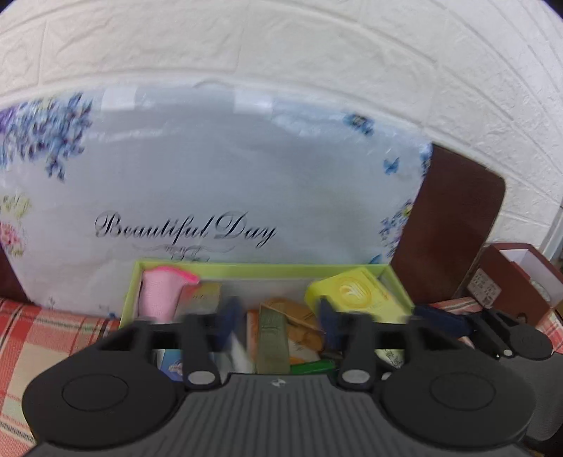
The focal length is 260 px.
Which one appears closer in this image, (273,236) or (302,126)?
(302,126)

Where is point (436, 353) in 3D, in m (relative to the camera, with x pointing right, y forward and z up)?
(0.048, 0.062, -0.035)

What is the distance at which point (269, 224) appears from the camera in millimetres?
241

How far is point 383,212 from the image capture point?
26.0 centimetres

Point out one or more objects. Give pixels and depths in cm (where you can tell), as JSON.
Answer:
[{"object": "light green open box", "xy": [246, 269], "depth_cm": 25.9}, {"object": "brown board", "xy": [454, 225], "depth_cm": 30.0}, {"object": "brown carton", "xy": [517, 278]}, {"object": "olive carton", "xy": [273, 338]}]

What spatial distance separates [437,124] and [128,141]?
31.2 centimetres

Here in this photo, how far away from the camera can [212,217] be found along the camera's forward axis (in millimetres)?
224

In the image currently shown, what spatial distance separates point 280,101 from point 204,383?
194 mm

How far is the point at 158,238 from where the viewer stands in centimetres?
22.5

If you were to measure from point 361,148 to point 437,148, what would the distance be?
100mm

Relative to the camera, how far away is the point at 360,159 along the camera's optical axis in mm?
222

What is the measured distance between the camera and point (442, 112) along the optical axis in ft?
0.753

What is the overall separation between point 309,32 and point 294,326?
10.85 inches

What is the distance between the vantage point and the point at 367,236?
274 millimetres

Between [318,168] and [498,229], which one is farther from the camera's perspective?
[498,229]

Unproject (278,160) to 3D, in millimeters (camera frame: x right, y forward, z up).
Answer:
(0, 209, 64)

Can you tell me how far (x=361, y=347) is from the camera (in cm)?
7.5

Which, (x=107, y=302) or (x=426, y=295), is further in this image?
(x=426, y=295)
